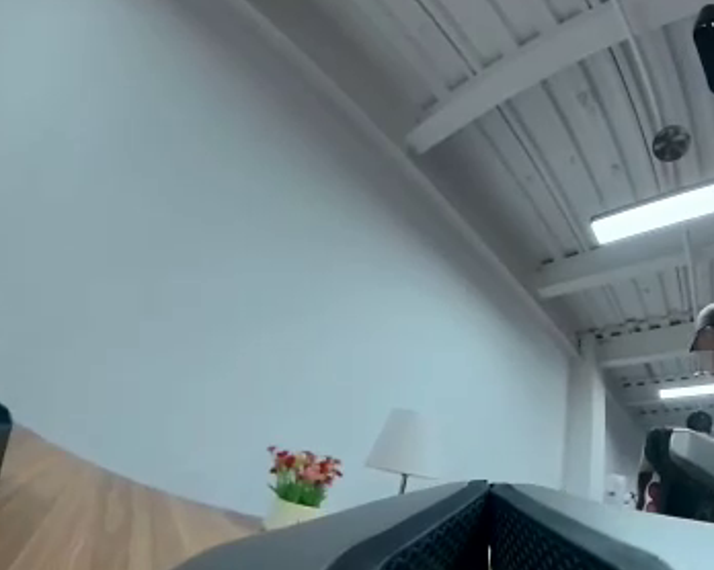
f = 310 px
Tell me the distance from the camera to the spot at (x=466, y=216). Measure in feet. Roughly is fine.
about 7 ft
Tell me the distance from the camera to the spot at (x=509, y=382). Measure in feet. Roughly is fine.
about 7 ft
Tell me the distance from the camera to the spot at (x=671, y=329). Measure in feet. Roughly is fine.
about 7 ft
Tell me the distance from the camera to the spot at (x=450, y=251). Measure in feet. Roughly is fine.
about 7 ft
